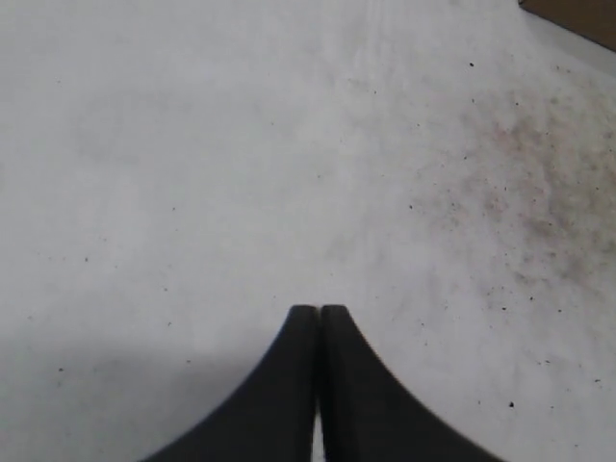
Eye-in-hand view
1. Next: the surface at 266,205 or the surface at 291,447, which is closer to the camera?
Of the two, the surface at 266,205 and the surface at 291,447, the one nearest the camera is the surface at 291,447.
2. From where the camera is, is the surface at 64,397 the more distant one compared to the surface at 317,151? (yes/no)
no
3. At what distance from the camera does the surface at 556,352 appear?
The depth of the surface at 556,352 is 8.9 in.
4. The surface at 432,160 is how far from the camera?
The distance from the camera to the surface at 432,160 is 9.7 in.
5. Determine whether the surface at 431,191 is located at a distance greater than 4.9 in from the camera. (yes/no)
yes
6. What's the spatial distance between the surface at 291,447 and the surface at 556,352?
The actual distance between the surface at 291,447 and the surface at 556,352 is close to 8.1 in.
